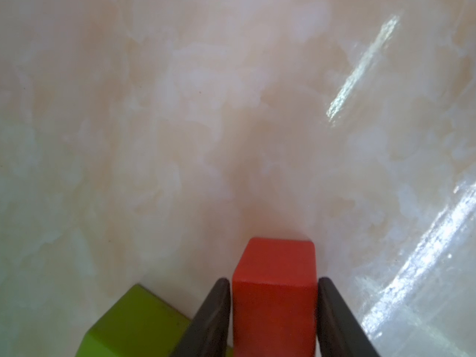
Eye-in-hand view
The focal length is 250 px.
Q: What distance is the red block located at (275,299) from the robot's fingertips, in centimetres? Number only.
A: 1.3
